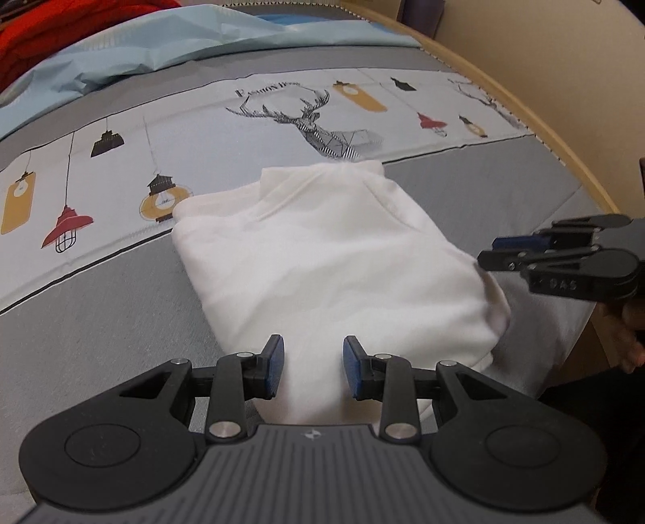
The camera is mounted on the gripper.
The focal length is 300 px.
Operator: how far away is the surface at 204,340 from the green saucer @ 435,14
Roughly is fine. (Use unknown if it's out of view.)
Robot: unknown
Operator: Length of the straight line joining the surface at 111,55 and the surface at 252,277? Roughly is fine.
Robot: 0.65 m
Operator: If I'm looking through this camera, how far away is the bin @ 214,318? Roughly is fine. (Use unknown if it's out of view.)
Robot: unknown
